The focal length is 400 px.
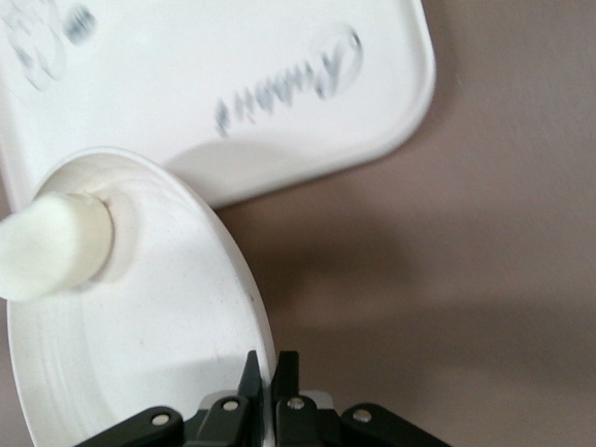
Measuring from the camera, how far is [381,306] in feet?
0.650

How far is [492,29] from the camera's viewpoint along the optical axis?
0.165 meters

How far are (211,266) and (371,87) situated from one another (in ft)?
0.358

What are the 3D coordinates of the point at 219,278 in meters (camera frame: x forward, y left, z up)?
(0.176, 0.035, -0.024)

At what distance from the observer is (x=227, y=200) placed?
0.735ft

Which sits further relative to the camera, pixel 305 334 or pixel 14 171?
pixel 14 171

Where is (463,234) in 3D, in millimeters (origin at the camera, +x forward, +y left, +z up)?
(179, -75, -5)

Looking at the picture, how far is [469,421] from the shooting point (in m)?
0.187

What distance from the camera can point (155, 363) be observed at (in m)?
0.196

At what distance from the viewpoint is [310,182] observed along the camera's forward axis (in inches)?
8.11

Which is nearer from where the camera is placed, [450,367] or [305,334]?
[450,367]

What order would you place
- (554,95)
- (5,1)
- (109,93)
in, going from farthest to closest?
(5,1) → (109,93) → (554,95)

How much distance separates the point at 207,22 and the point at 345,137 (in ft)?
0.340

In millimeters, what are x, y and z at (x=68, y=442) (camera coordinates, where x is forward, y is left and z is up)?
(213, 124, -119)

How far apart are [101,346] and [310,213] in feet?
0.443

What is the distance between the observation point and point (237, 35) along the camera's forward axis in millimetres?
211

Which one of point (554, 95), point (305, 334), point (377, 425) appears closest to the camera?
point (377, 425)

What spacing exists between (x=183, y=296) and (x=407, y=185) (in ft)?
0.384

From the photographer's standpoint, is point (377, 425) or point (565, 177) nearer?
point (377, 425)

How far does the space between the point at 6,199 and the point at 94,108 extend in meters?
0.132

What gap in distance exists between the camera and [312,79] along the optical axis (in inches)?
7.69

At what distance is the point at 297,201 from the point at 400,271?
63mm

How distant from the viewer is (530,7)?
0.518 ft
